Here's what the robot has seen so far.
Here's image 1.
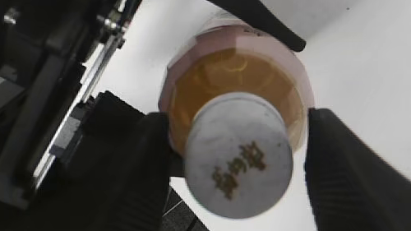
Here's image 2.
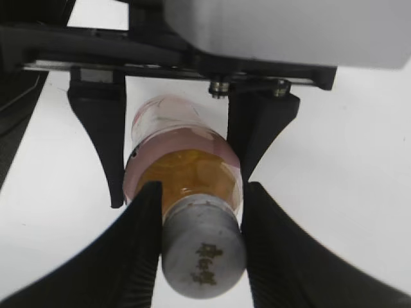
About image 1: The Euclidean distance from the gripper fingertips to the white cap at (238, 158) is 2.5 centimetres.
